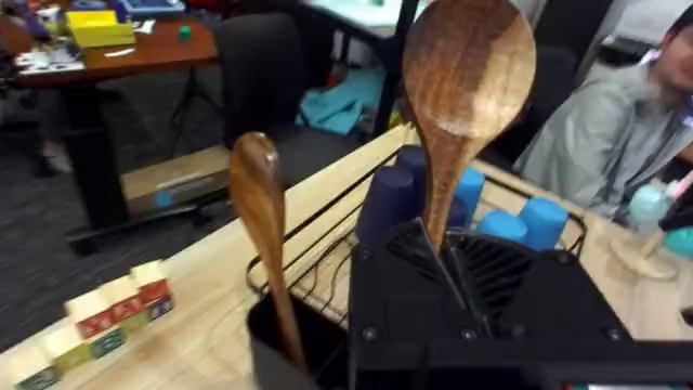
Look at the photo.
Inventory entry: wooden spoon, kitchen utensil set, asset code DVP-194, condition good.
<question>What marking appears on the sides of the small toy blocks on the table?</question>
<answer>Coloured letters.</answer>
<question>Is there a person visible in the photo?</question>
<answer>Yes, at the right edge.</answer>
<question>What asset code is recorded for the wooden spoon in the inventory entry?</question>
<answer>The recorded asset code is DVP-194.</answer>
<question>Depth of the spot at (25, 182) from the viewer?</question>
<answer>185.9 cm.</answer>
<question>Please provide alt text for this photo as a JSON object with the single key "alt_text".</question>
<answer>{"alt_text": "Two wooden spoons stand upright above a light wooden table with a wire rack of blue cups and a group of toy blocks, in a room with desks and chairs."}</answer>
